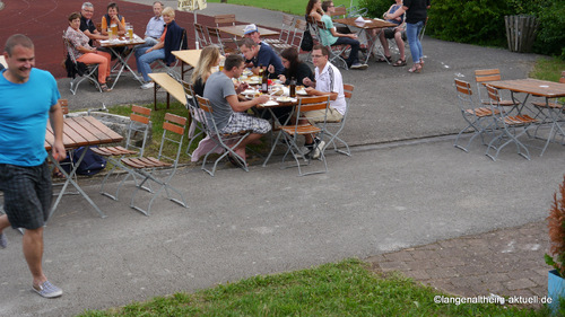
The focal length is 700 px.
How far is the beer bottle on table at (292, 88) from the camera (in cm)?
896.1
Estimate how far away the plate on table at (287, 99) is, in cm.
877.3
